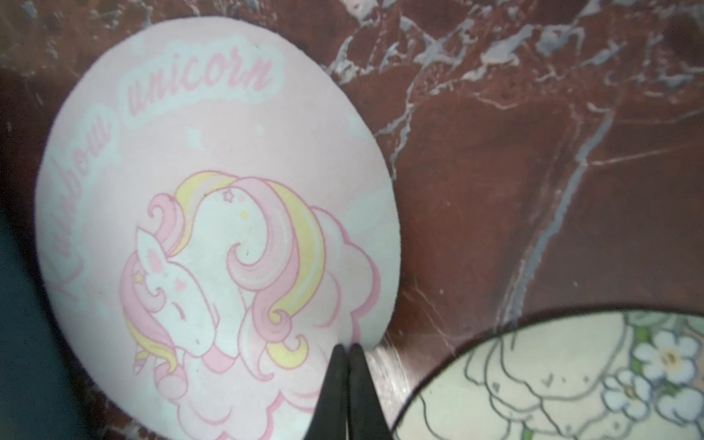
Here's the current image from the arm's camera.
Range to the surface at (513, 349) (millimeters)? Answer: It's roughly 91 millimeters from the lens.
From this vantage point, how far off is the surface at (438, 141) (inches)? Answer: The depth is 3.6 inches.
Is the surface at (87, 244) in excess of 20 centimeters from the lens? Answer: No
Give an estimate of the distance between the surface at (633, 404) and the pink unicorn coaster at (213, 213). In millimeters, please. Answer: The distance is about 169 millimeters.
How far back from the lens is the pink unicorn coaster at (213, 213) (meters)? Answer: Depth: 0.105 meters.
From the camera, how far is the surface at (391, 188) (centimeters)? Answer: Approximately 9.4 centimeters.
